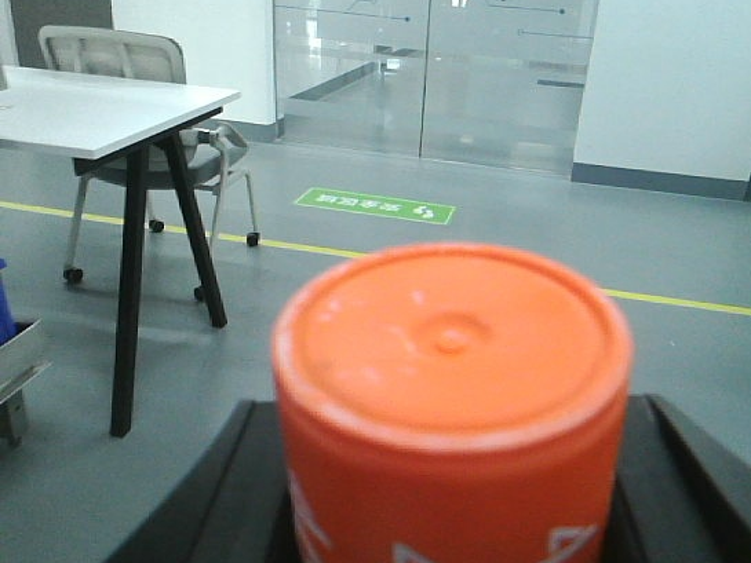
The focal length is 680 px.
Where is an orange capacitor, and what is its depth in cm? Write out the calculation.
Location: (454, 405)
Opposite edges: (281, 426), (623, 426)
Span in pixels = 623 - 281 = 342 px
Real span ~ 3.8 cm
Depth = focal length * real span / span in pixels = 680 * 3.8 / 342 = 7.6 cm
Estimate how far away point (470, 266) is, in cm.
9.1
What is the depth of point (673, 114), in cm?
368.1
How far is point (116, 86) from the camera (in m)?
1.875
